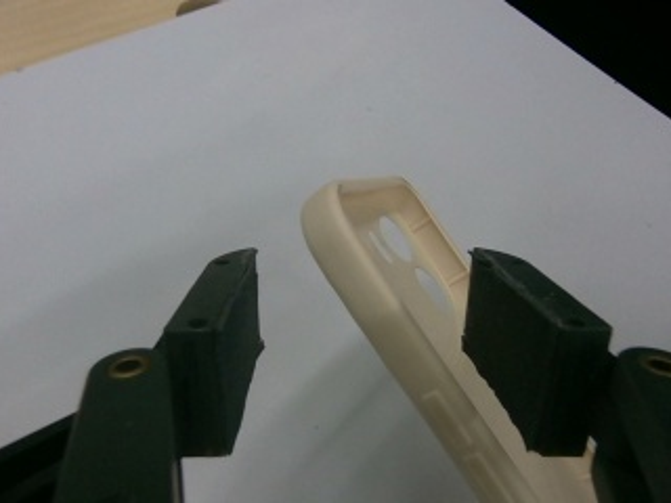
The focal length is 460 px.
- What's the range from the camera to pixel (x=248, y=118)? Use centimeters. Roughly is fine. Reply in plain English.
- In camera coordinates, pixel (x=248, y=118) has a depth of 29 centimeters.
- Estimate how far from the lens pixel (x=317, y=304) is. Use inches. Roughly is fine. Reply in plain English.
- Relative to the camera, pixel (x=317, y=304) sits at a depth of 9 inches.
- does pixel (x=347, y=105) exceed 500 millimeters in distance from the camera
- no
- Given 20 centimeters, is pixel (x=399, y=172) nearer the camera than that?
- no
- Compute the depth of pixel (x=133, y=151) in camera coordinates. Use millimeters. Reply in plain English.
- The distance between the lens and pixel (x=133, y=151) is 262 millimeters.
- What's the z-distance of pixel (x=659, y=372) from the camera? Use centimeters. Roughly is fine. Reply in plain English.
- Pixel (x=659, y=372) appears at a camera distance of 7 centimeters.
